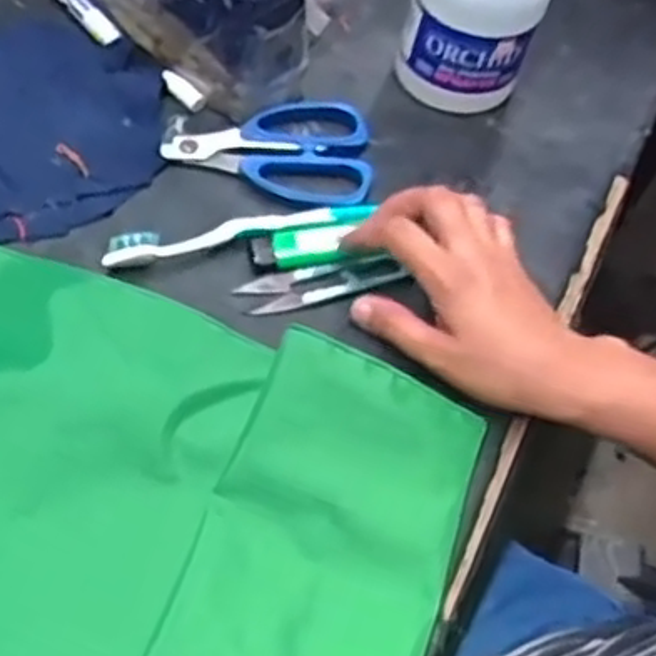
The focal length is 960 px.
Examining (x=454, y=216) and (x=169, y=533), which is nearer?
(x=169, y=533)

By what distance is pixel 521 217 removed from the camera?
581 millimetres

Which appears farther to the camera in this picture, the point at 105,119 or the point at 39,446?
the point at 105,119

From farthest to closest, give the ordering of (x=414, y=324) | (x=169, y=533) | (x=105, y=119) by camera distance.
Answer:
(x=105, y=119) → (x=414, y=324) → (x=169, y=533)

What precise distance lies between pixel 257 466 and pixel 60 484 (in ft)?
0.310

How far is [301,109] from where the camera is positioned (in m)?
0.601

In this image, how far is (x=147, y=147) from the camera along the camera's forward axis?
561 millimetres

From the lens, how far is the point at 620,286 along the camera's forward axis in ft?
5.185

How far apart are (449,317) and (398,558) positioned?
122 millimetres

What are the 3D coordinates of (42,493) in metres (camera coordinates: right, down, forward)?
(-0.136, 0.078, 0.442)

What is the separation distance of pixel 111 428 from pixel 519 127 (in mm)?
338

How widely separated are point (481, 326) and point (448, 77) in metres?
0.195

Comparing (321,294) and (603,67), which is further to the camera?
(603,67)

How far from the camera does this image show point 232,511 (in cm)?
44.0

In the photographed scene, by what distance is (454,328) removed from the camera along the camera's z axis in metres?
0.489

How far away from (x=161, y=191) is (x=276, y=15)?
121 mm

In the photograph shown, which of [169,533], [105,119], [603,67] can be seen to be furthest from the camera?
[603,67]

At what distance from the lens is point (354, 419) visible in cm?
46.3

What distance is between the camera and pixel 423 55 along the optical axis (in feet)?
1.973

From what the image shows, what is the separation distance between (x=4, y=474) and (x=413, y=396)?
20.1cm

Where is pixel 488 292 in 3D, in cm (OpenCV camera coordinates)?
(7.8, -1.8, 48.9)

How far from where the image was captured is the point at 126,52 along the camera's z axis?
1.929 feet

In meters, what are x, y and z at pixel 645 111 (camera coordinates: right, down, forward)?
(0.205, -0.143, 0.655)
